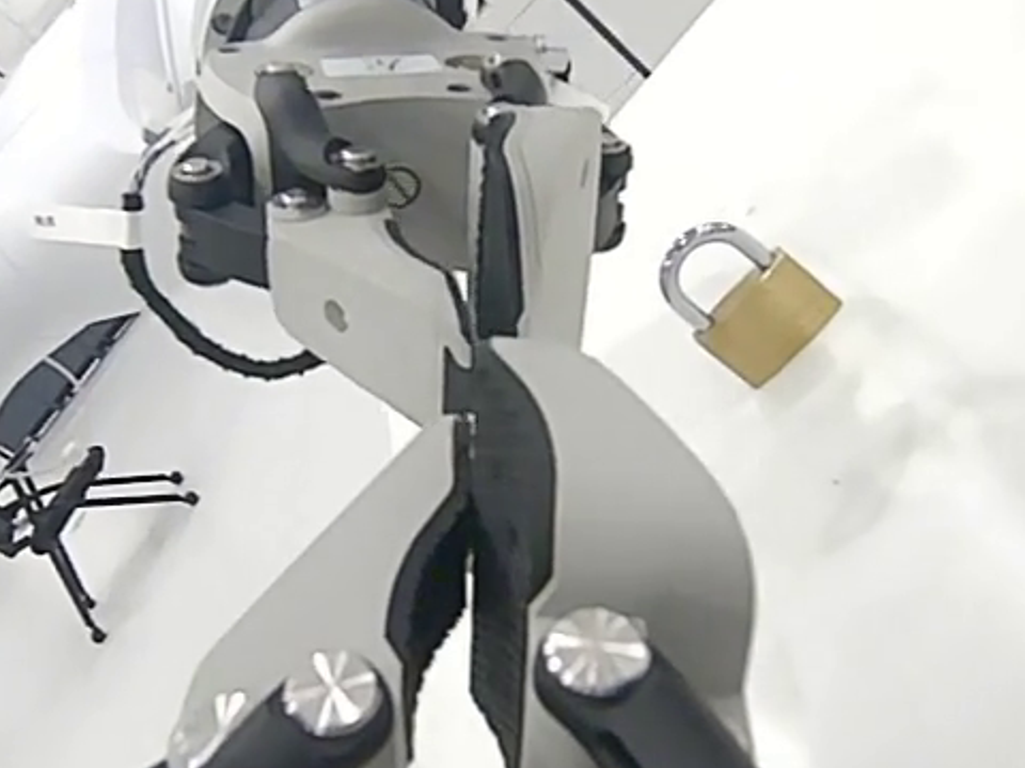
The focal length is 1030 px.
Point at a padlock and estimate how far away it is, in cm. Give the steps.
Pixel: (759, 301)
Edges: (696, 338), (782, 252)
Apparent size = sqrt((782 - 696)**2 + (338 - 252)**2) = 122 px
True size ~ 4.2 cm
Depth = focal length * true size / apparent size = 1030 * 4.2 / 122 = 35.5 cm
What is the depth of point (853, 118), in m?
0.427
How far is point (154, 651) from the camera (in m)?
3.151
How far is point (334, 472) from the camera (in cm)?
286.1
